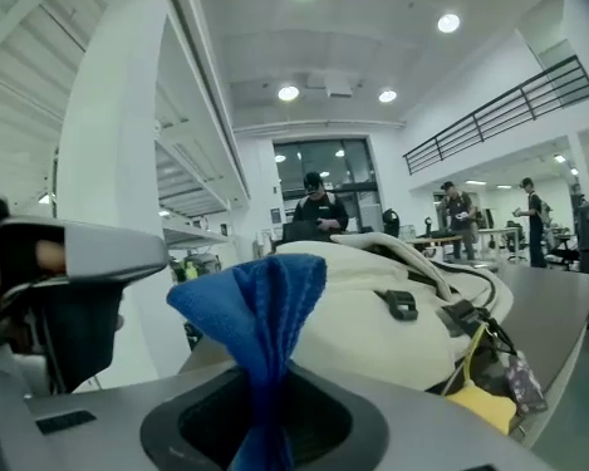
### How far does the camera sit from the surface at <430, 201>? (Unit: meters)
About 6.552 m.

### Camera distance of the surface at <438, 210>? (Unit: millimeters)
About 6186 mm.

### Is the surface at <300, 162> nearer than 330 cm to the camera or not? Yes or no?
No.

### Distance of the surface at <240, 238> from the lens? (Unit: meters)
About 5.790 m.

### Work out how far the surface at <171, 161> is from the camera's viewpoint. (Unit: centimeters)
About 95.9 cm.

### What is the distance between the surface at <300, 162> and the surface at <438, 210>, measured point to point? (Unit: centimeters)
About 517.8 cm.

